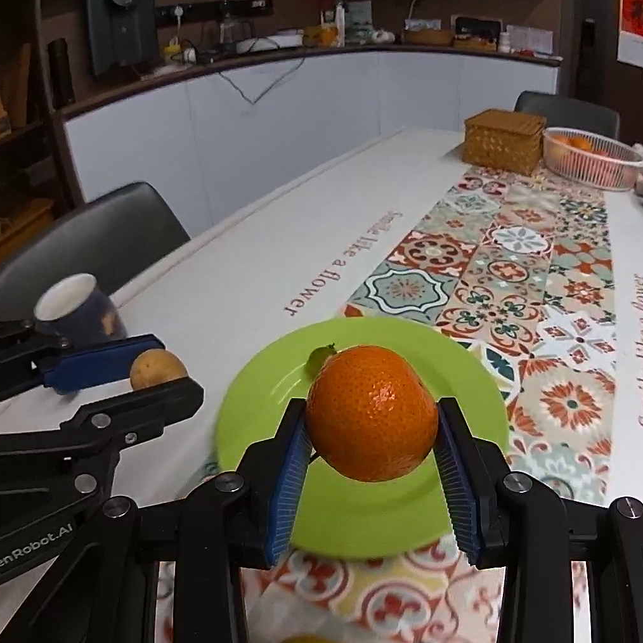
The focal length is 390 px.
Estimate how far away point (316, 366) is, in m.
0.32
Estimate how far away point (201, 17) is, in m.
1.16
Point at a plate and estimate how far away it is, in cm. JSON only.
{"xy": [253, 425], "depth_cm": 28.3}
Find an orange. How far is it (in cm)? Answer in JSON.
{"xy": [371, 413], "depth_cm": 9.4}
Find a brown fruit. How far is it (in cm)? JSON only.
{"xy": [158, 368], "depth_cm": 14.9}
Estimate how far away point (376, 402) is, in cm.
9.4
